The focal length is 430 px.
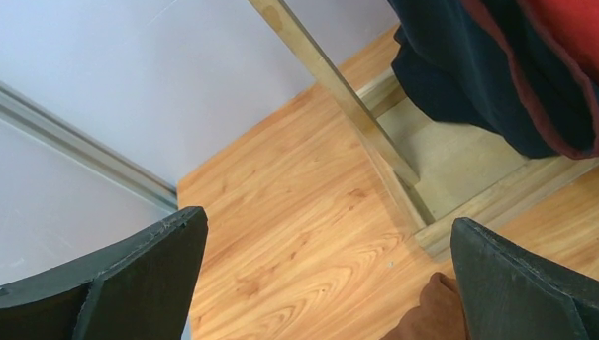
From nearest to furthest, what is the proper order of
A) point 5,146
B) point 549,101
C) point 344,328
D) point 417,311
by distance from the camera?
point 549,101 < point 417,311 < point 344,328 < point 5,146

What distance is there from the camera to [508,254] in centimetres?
10.0

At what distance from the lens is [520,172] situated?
37.9 centimetres

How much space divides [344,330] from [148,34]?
45.2 cm

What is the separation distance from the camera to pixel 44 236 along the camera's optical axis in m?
0.531

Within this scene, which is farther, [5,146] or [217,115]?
[217,115]

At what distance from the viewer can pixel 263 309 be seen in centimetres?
53.5

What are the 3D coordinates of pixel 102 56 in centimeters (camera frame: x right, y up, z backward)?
(-26.5, 15.2, -59.3)

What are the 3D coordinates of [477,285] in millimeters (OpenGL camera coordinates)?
(50, -33, -117)

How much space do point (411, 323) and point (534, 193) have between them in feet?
0.559

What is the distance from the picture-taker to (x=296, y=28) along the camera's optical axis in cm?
32.0

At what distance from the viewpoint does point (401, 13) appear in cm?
30.1

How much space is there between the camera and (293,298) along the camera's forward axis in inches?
20.39

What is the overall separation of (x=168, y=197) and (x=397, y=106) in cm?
42.9

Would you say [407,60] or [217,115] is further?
[217,115]

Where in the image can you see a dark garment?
(457, 44)

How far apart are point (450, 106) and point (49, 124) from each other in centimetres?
54.4

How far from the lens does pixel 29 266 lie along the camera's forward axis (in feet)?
1.616
